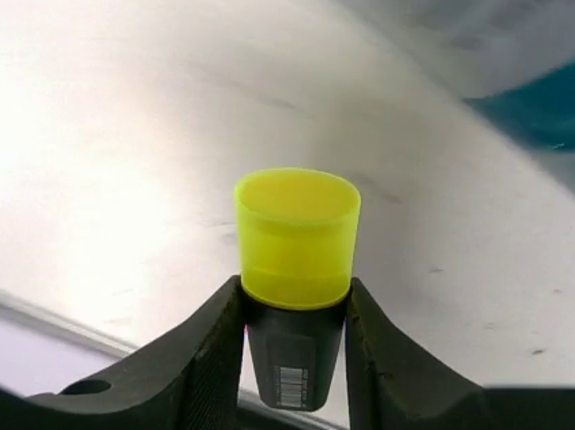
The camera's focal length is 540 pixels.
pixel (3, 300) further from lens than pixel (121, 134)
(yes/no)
yes
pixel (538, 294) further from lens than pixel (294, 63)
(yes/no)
yes
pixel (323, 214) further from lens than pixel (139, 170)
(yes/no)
no
